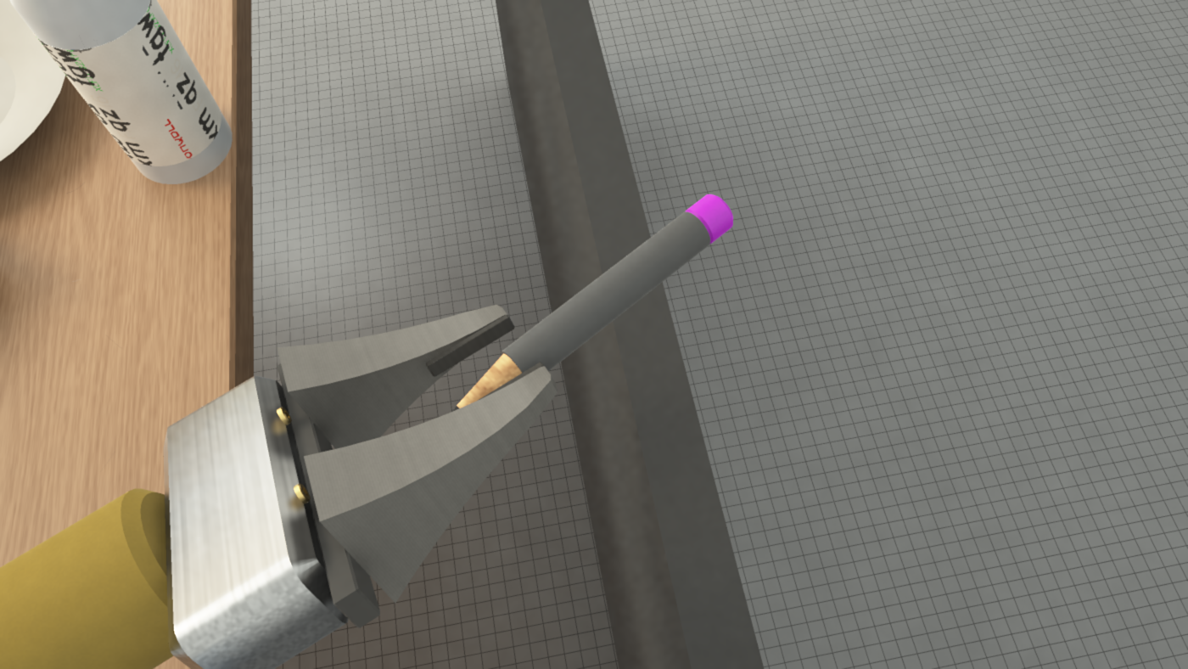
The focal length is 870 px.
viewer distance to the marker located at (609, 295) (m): 0.231
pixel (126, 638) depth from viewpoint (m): 0.202
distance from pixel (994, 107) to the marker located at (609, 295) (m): 1.212
